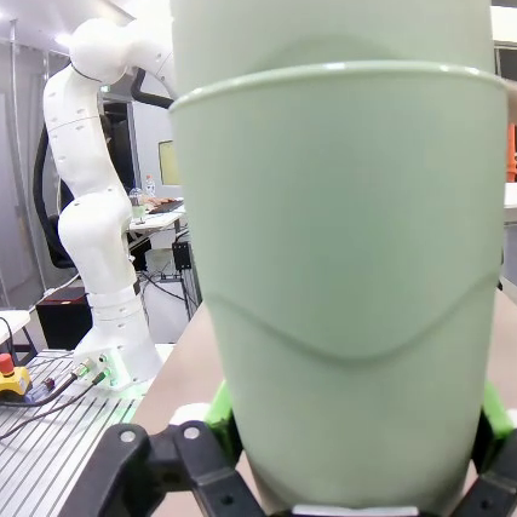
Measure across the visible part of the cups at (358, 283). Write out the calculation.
Real size ≈ 5.8 cm
Edge pixels: (202, 279), (495, 287)
Apparent size = √((495 - 202)² + (287 - 279)²) = 293 px
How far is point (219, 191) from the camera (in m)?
0.07
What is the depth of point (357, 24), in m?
0.06
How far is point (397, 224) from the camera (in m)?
0.07
